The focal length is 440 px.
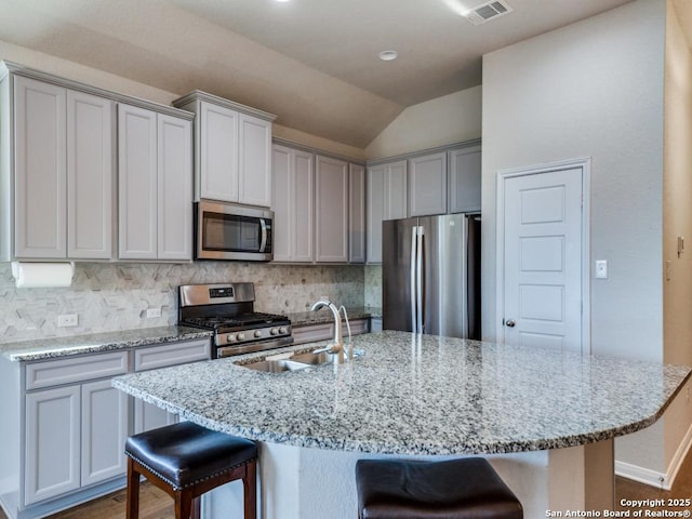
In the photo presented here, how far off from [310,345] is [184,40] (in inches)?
90.6

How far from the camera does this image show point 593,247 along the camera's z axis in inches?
114

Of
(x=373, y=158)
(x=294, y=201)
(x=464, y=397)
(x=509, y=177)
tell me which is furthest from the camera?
(x=373, y=158)

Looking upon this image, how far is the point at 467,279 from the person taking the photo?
11.3 feet

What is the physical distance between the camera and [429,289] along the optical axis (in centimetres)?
361

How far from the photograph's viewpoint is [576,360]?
203 centimetres

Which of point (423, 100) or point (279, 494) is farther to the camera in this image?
point (423, 100)

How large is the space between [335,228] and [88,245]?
234 centimetres

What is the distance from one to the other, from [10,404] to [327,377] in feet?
6.54

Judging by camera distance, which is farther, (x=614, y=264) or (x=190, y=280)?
(x=190, y=280)

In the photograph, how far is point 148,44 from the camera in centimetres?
299

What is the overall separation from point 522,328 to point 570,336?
13.1 inches

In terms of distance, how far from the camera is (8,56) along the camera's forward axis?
2670mm

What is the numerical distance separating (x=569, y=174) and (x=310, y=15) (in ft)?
6.76

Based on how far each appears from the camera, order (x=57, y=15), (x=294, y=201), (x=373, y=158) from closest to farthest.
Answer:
(x=57, y=15), (x=294, y=201), (x=373, y=158)

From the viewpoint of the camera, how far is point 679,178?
9.93 ft

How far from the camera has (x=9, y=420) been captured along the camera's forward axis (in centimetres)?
249

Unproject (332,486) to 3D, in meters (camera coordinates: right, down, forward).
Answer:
(-0.04, 0.74, 1.44)

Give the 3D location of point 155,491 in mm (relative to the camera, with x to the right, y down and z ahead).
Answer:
(-1139, 1384, 2631)

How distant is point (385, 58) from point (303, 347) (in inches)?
99.8

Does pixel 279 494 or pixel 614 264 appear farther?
pixel 614 264

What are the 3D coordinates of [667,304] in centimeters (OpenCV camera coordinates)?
(200, 28, 274)

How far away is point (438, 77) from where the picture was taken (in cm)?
397
